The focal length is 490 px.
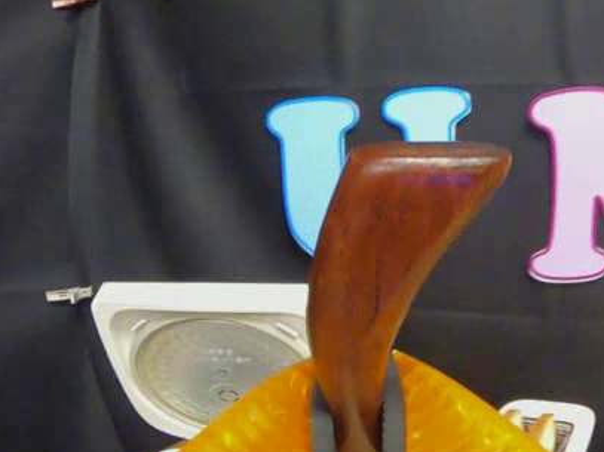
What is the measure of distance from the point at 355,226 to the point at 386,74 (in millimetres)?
660

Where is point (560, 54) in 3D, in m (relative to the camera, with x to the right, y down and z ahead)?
(0.357, -0.258, 0.545)

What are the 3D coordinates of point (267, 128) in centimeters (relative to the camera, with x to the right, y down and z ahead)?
(-5.8, -18.2, 77.0)

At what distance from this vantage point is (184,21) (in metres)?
0.763

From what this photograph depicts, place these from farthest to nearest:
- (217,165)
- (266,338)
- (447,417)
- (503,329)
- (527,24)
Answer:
(217,165)
(503,329)
(527,24)
(266,338)
(447,417)

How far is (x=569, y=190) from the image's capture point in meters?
0.577

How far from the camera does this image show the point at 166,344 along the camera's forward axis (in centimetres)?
43.2

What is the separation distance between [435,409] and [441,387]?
1.2 centimetres

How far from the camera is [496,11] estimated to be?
58.0 cm

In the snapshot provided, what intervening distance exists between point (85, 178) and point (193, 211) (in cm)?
24.8

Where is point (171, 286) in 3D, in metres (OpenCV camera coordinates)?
(-0.118, 0.066, 0.420)

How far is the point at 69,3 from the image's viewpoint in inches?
31.61

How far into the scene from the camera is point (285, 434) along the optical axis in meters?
0.100

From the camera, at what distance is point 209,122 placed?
0.793m

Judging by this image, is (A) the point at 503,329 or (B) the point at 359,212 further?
(A) the point at 503,329

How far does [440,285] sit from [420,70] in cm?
37.1

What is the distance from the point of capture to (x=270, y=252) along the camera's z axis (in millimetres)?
823

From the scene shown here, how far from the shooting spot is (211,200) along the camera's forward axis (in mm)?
823

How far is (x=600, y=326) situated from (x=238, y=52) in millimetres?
763

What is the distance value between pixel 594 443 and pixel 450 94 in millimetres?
699

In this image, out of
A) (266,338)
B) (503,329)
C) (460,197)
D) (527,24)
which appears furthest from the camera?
(503,329)

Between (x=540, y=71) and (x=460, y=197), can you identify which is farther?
(x=540, y=71)

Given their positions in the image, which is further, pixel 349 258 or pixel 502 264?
pixel 502 264
